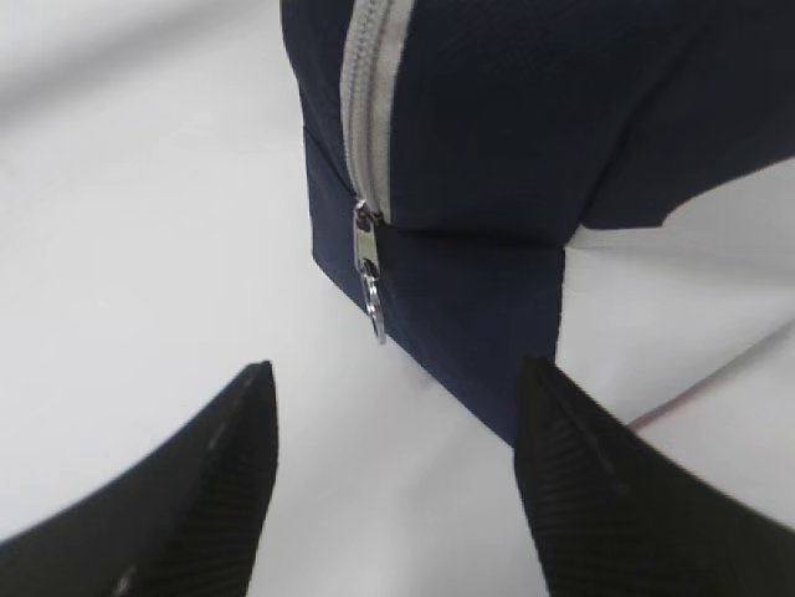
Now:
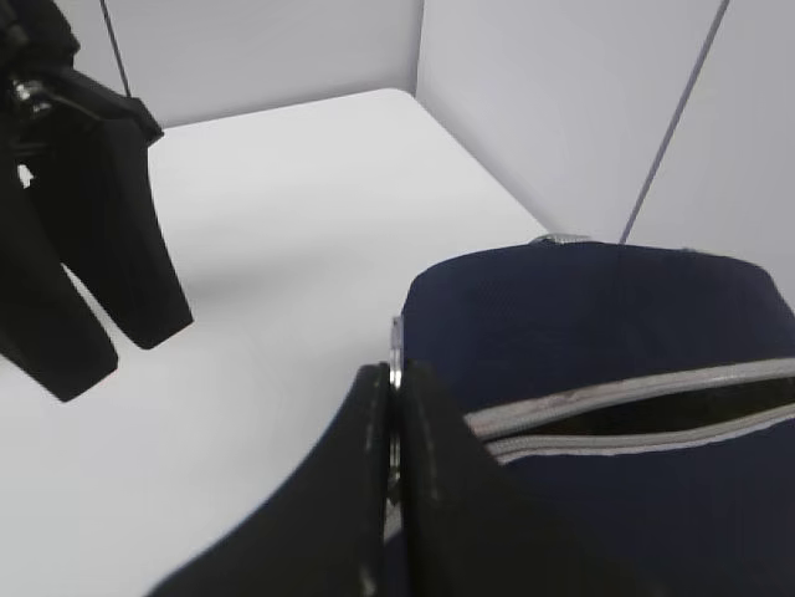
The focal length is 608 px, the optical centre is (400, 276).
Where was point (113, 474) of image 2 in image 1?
[79, 245]
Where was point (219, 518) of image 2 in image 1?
[227, 237]
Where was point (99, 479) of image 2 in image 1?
[64, 254]
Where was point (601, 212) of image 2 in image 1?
out of view
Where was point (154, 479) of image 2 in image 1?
[132, 233]
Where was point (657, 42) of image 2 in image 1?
out of view
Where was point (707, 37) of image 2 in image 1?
out of view
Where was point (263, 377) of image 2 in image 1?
[218, 118]
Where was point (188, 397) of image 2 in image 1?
[136, 159]
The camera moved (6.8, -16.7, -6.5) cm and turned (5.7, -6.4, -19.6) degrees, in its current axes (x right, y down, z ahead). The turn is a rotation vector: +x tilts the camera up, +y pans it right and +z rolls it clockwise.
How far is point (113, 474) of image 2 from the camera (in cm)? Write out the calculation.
In image 1: (79, 245)
Lens distortion: small
Corrected for the turn = (79, 245) rotated by (-5.7, 6.4, 19.6) degrees = (179, 216)
Disparity in y = 216 - 474 = -258 px
Pixels from centre = 216 - 276 = -60 px
Depth = (focal length × move down - pixels from centre × move ahead) / disparity = (608 × (-16.7) - (-60) × (-6.5)) / (-258) = (-10153.6 - 390) / (-258) = -10543.6 / (-258) = 40.9 cm
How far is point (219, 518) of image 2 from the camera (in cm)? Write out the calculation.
In image 1: (227, 237)
Lens distortion: small
Corrected for the turn = (227, 237) rotated by (-5.7, 6.4, 19.6) degrees = (310, 254)
Disparity in y = 254 - 518 = -264 px
Pixels from centre = 254 - 276 = -22 px
Depth = (focal length × move down - pixels from centre × move ahead) / disparity = (608 × (-16.7) - (-22) × (-6.5)) / (-264) = (-10153.6 - 143) / (-264) = -10296.6 / (-264) = 39.0 cm
